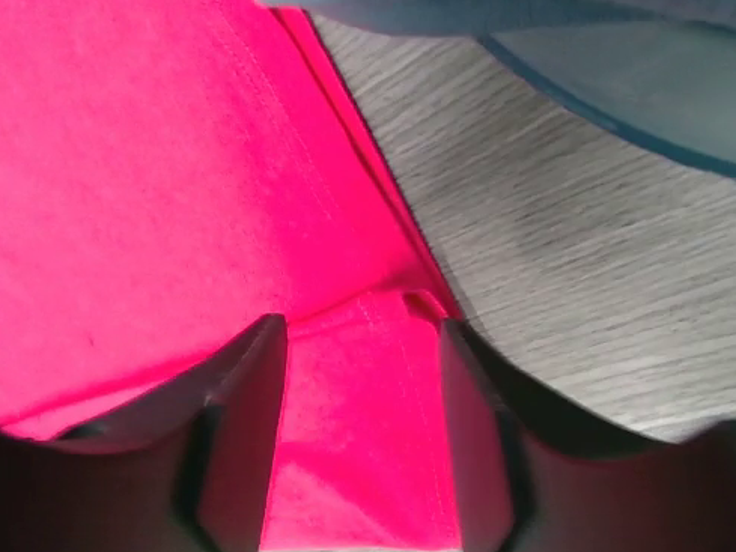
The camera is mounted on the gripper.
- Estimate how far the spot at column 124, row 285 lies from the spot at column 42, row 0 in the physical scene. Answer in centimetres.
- 11.6 centimetres.
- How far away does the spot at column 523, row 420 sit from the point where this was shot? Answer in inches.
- 3.3 inches.
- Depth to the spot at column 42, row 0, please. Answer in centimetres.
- 22.1 centimetres.
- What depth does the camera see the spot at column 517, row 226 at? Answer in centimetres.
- 16.4 centimetres.
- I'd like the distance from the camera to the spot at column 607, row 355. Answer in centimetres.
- 16.4 centimetres.
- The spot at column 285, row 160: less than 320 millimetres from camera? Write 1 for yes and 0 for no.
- 1
